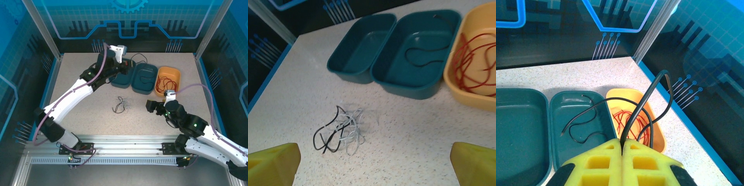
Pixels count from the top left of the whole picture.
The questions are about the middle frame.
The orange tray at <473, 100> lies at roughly 252 mm from the camera.
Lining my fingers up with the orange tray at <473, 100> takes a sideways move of 166 mm right.
